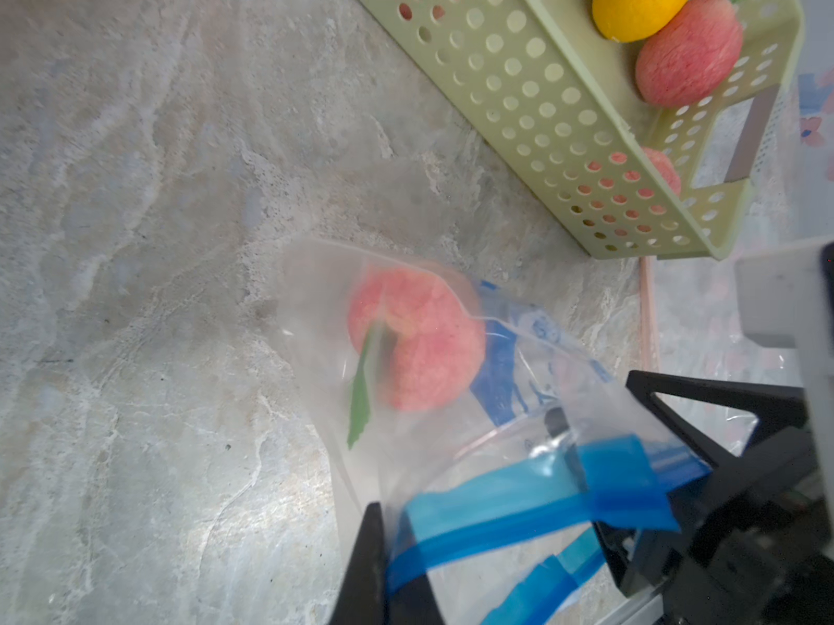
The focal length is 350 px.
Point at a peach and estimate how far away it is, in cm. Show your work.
Position in the image: (687, 59)
Endpoints: (664, 27), (719, 84)
Apparent span = √((719 - 664)² + (84 - 27)²) = 79 px
Physical span ≈ 5.8 cm
Distance = focal length · physical span / apparent span = 350 · 5.8 / 79 = 25.7 cm
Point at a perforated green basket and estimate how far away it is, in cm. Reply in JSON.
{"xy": [520, 61], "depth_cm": 18.0}
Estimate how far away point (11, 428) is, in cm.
14.8
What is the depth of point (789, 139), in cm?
43.1
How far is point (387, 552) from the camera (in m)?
0.07
